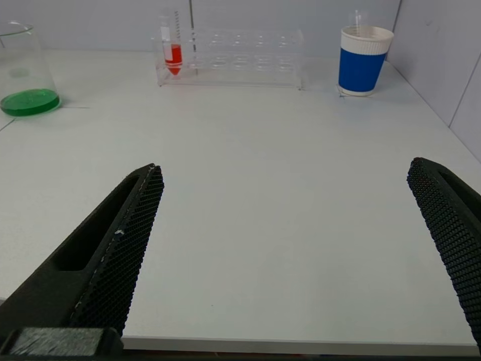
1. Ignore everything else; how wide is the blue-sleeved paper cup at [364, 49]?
~63 millimeters.
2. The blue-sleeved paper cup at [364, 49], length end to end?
~108 millimeters.
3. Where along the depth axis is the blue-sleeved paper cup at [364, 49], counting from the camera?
~468 millimeters.
